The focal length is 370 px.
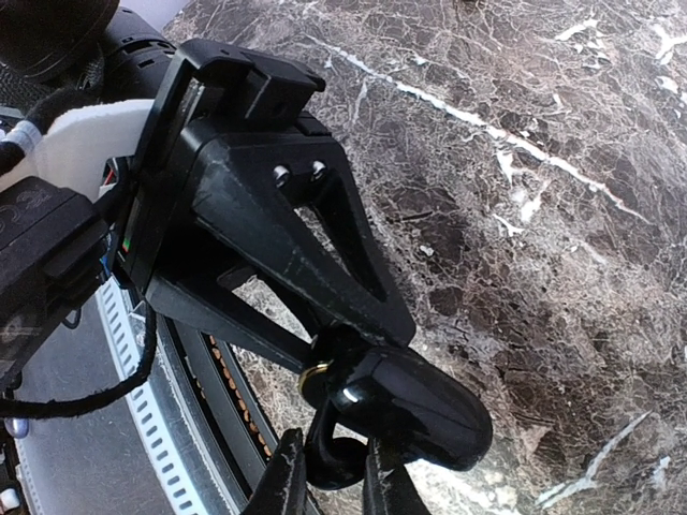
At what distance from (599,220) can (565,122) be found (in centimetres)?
6.0

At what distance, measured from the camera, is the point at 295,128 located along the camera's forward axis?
0.396 ft

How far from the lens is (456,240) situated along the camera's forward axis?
187 mm

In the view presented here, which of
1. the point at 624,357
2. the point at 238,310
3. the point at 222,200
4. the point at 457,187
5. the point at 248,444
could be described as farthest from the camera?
the point at 248,444

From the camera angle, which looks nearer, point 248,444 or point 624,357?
point 624,357

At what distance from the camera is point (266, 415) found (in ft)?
0.693

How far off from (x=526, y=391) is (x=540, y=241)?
0.246 ft

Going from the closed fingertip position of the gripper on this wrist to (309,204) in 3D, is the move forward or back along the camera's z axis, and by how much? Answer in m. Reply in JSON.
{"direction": "forward", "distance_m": 0.035}

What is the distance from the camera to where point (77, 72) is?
0.109 metres

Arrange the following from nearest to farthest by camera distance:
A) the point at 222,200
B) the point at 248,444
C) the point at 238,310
1. the point at 222,200
2. the point at 238,310
3. the point at 248,444

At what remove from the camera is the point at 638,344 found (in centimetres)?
13.5

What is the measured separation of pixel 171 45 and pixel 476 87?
6.79 inches

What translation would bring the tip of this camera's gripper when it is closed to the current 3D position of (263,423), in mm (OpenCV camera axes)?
(-44, 51, 119)

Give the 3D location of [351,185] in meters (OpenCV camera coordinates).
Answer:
(0.006, -0.026, 0.127)

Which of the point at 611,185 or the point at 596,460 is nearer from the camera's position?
the point at 596,460

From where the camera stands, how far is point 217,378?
235mm

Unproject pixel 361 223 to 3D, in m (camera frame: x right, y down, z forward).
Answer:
(0.009, -0.012, 0.123)

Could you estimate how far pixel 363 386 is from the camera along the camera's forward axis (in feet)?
0.266

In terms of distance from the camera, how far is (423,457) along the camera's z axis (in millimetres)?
84

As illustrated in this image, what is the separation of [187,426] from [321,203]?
0.202 m

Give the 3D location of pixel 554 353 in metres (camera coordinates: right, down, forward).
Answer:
(0.108, 0.046, 0.153)

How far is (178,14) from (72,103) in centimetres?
44.5

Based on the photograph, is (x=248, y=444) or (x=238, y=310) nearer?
(x=238, y=310)

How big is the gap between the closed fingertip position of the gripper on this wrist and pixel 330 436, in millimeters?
11

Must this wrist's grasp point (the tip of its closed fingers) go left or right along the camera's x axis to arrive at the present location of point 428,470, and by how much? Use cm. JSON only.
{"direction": "right", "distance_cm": 4.9}

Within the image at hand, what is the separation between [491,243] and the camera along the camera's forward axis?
0.586 feet

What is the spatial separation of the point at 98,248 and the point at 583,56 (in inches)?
10.42
